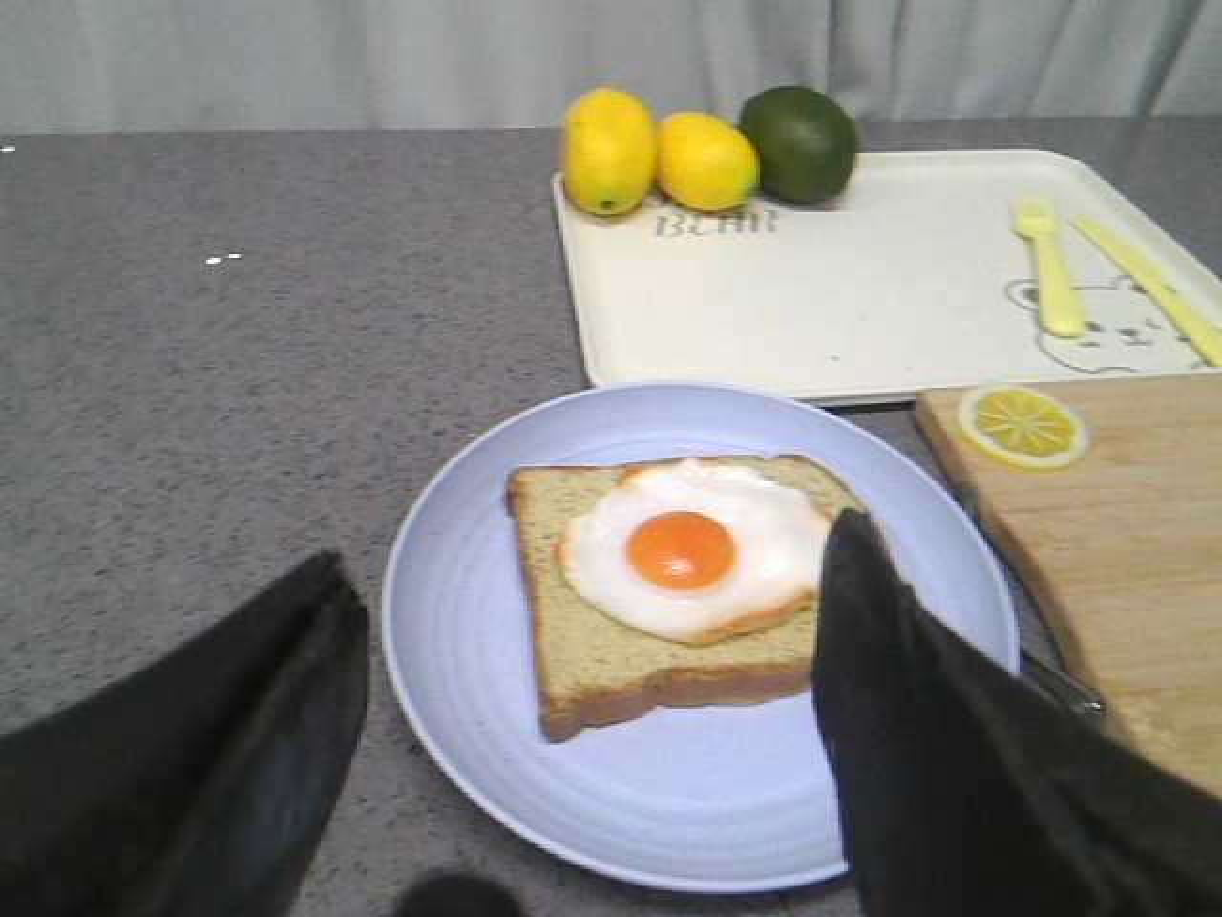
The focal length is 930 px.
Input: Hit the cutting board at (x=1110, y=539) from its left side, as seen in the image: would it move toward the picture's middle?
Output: no
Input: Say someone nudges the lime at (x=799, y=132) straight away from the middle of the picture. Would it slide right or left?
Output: right
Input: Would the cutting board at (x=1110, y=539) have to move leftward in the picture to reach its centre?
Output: yes
